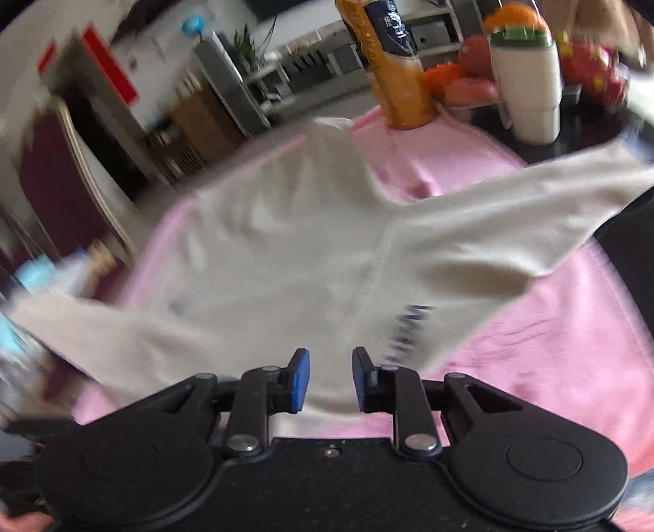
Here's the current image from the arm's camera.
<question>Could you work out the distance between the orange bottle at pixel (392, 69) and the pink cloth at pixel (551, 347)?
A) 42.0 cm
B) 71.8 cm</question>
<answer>A</answer>
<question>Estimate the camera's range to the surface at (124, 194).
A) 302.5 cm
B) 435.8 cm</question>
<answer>A</answer>
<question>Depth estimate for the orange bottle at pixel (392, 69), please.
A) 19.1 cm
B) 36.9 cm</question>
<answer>B</answer>
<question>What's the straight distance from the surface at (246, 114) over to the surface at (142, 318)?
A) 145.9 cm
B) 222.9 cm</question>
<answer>B</answer>
